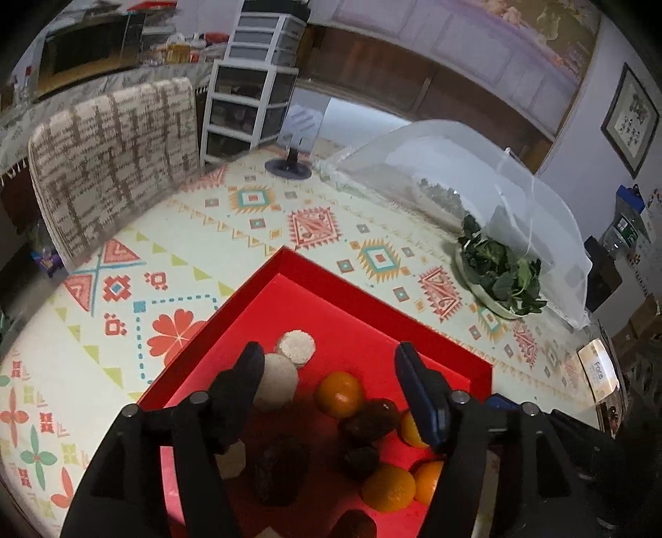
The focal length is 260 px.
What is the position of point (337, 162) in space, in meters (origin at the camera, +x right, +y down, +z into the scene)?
(0.014, -0.205, 0.415)

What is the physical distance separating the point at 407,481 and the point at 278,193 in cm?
35.5

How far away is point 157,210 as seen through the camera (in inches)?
9.69

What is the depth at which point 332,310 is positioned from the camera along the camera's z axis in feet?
0.755

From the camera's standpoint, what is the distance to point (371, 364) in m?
0.205

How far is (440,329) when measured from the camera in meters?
0.262

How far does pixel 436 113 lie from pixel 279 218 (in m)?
1.347

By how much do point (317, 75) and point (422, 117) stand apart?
26.89 inches

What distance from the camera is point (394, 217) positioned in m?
0.398

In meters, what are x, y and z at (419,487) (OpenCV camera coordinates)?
(0.061, 0.142, 0.121)

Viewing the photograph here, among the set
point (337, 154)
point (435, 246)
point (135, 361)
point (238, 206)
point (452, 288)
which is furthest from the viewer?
point (337, 154)

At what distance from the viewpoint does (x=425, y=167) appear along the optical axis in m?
0.420

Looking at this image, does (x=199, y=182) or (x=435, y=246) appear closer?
(x=199, y=182)

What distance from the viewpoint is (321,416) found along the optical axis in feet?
0.534

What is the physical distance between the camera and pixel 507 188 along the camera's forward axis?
41.8 cm

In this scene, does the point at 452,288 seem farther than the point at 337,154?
No

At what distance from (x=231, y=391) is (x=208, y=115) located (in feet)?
5.083

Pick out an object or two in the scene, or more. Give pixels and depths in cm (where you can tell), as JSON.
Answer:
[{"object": "clear mesh food cover", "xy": [468, 174]}, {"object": "phone stand", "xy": [290, 162], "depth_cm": 40.5}, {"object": "red tray", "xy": [352, 306], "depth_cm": 22.5}]
